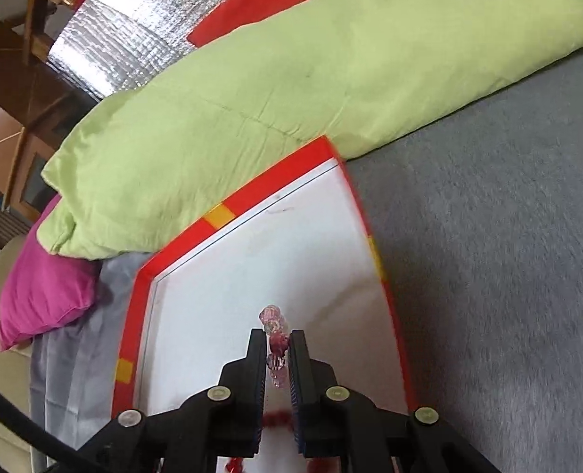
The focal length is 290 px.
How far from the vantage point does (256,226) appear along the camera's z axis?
24.7 cm

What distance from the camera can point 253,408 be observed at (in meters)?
0.07

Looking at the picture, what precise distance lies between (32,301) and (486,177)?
70.5 centimetres

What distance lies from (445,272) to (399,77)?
144mm

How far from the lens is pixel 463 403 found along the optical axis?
0.299ft

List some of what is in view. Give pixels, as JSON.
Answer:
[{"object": "clear pink bead bracelet", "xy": [275, 339]}]

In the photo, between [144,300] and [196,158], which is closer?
[196,158]

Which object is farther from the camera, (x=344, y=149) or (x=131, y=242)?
(x=131, y=242)

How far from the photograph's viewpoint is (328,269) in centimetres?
17.4

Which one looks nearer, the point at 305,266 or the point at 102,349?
the point at 305,266

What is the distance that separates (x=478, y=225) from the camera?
0.438 feet

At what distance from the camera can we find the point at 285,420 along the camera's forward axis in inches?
5.07

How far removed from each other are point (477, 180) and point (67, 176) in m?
0.47

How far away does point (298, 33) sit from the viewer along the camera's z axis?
0.19 m

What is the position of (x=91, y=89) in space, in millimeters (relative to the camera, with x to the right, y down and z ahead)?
(-635, -503, 686)

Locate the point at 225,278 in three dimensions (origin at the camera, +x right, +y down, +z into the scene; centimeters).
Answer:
(-5.6, 3.5, 23.6)

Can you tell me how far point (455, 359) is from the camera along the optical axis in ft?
0.34

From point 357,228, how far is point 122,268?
406mm
